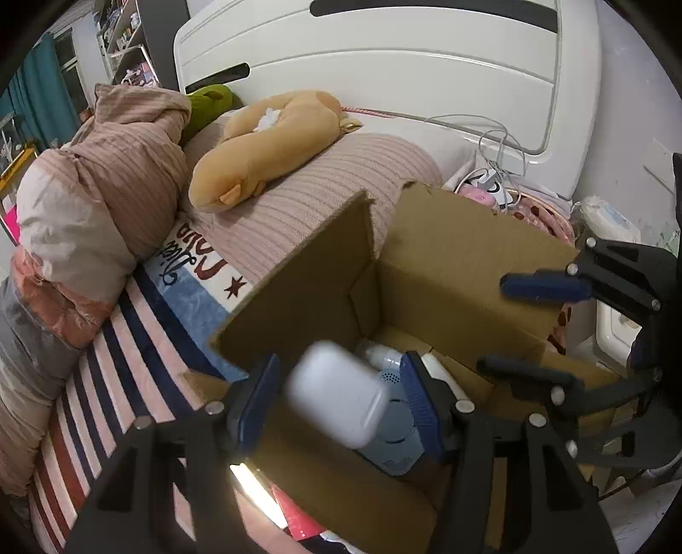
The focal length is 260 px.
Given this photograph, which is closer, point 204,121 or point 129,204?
point 129,204

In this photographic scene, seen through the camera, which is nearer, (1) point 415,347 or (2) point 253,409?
(2) point 253,409

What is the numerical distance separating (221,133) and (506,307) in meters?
0.659

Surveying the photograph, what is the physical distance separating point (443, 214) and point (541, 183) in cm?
40.5

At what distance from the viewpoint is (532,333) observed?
0.470 feet

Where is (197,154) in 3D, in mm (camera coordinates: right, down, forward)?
(-333, -311, 486)

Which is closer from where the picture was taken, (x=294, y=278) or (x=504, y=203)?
(x=294, y=278)

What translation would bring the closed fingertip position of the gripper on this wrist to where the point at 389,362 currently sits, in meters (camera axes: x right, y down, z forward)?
(0.048, 0.037, 0.108)

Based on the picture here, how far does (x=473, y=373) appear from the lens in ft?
0.784

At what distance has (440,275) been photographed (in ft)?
0.584

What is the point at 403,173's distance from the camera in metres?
0.309

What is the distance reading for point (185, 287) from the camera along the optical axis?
1.292 feet

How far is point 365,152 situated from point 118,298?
0.553 meters

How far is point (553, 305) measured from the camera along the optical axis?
131 mm

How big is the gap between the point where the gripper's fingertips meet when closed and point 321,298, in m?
0.054

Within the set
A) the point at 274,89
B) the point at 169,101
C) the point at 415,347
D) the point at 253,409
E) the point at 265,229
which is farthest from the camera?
the point at 274,89

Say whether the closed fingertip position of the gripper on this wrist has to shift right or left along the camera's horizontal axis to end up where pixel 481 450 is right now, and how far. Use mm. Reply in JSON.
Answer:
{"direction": "right", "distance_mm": 40}

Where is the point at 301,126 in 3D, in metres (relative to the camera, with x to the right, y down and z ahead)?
(-0.062, -0.264, 0.366)

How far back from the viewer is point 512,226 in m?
0.139

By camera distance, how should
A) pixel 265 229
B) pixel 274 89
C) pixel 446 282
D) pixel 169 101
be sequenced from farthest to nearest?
pixel 274 89 → pixel 169 101 → pixel 265 229 → pixel 446 282

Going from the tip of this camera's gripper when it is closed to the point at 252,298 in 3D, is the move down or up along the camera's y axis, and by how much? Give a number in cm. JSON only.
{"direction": "up", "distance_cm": 3.0}

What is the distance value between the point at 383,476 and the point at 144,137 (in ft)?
1.984

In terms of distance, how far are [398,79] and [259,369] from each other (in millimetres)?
574

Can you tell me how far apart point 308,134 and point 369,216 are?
289 mm

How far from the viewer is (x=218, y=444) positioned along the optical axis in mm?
60

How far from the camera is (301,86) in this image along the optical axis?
0.535m

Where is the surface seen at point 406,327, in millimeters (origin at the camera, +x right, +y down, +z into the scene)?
(70, 42, 269)
